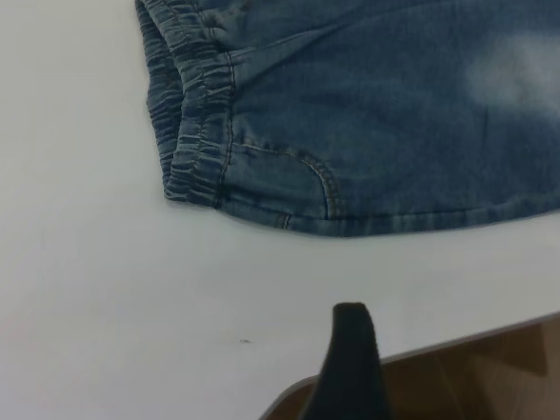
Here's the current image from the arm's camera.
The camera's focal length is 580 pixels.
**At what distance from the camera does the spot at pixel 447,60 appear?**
455 mm

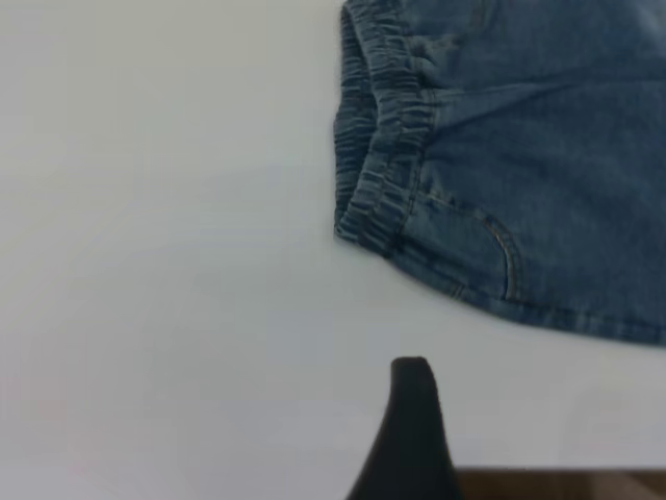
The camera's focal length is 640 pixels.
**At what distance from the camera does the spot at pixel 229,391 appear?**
401 mm

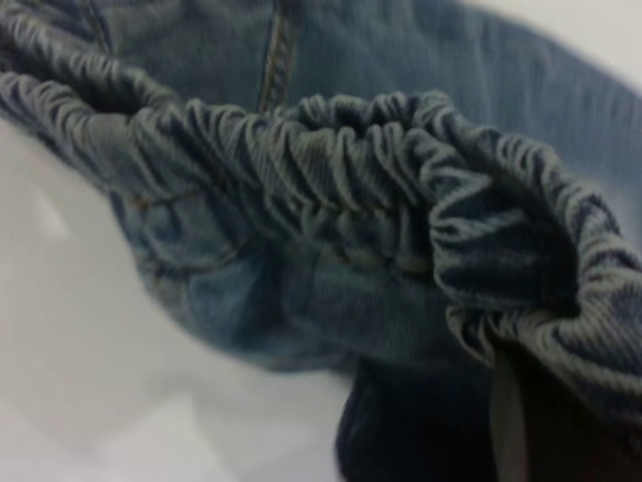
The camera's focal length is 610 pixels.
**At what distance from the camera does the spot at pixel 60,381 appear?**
181 mm

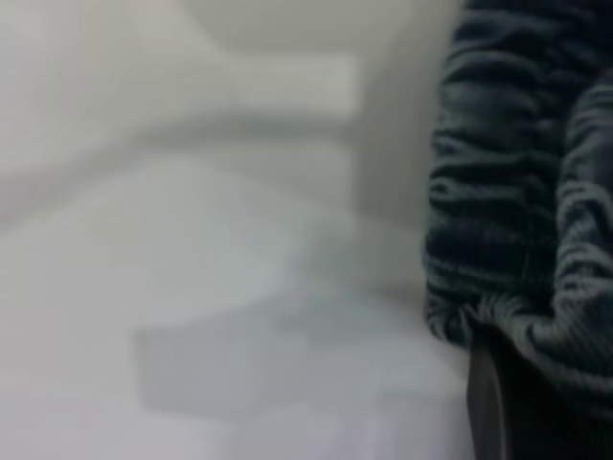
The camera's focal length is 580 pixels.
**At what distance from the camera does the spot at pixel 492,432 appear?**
108 mm

